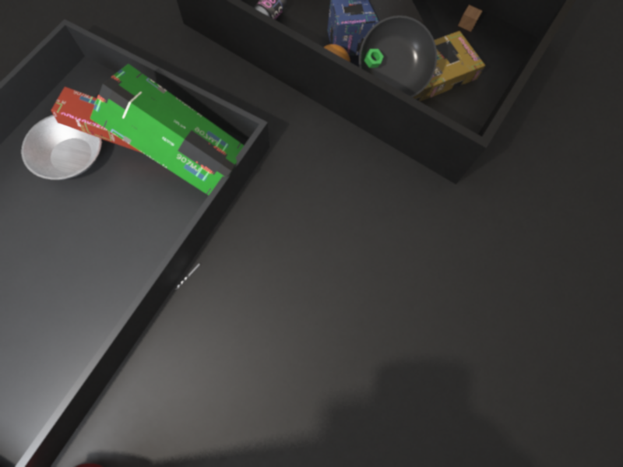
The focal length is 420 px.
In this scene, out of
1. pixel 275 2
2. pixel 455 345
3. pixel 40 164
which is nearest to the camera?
pixel 455 345

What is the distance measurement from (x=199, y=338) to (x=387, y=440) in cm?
30.4

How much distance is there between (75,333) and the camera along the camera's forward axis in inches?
24.09

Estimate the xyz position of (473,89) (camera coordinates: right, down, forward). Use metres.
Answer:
(0.304, -0.272, 0.792)

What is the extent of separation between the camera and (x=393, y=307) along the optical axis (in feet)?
2.13

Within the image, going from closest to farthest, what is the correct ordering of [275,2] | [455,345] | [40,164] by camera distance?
[455,345] < [40,164] < [275,2]

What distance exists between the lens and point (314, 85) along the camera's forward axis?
73.2cm

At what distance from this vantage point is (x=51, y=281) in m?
0.64

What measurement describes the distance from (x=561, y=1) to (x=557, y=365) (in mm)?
639

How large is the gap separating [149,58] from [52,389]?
58.2cm

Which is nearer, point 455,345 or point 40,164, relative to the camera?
point 455,345

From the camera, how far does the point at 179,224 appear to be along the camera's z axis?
0.68 metres

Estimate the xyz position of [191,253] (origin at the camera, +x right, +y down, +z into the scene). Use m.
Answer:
(-0.183, 0.030, 0.640)

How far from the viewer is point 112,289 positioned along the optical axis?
63.6cm

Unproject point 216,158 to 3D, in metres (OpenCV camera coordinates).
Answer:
(-0.138, -0.110, 0.614)

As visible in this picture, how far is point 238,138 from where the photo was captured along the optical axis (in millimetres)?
733

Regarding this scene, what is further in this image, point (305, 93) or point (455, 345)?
point (305, 93)

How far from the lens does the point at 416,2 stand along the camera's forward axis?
85.9cm

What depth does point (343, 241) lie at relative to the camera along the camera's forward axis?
0.68 m

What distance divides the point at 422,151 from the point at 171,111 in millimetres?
402

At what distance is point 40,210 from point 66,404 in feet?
1.05

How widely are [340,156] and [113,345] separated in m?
0.46
